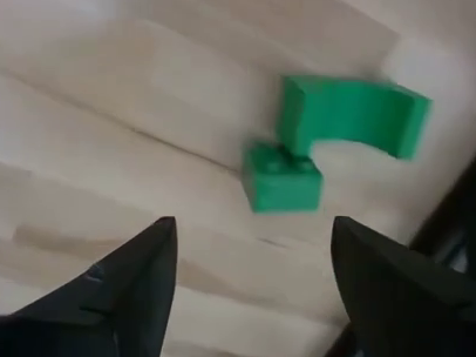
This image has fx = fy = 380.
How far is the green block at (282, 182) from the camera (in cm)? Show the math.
True span ~ 3.1 cm
Endpoints: (282, 149), (282, 210)
Apparent span = 210 - 149 = 61 px
Depth = focal length * true span / apparent span = 380 * 3.1 / 61 = 19.3 cm
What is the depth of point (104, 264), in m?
0.075
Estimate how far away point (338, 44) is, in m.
0.189
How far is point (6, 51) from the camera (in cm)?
17.1
